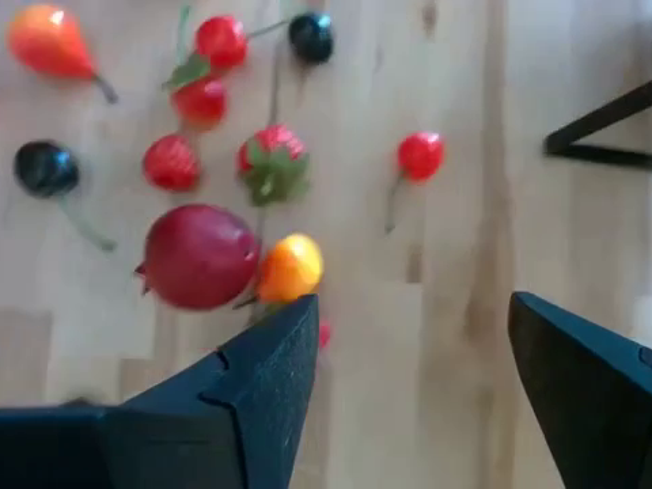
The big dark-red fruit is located 11.1 cm from the end effector's fingertips.
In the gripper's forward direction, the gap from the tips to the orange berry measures 8.7 cm.
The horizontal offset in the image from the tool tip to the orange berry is 5.1 cm left.
